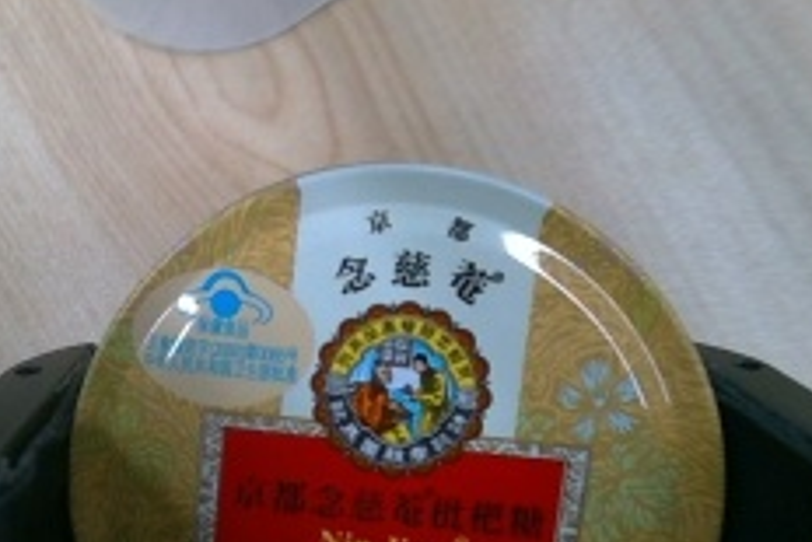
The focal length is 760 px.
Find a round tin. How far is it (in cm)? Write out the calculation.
Position in the image: (397, 498)
Opposite edges: (75, 456), (719, 456)
Apparent size = 719 - 75 = 644 px
Real size ≈ 6.5 cm
Depth = focal length × real size / apparent size = 760 × 6.5 / 644 = 7.7 cm
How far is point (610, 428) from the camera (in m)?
0.07
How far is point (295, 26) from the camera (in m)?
0.12
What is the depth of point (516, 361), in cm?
7.4
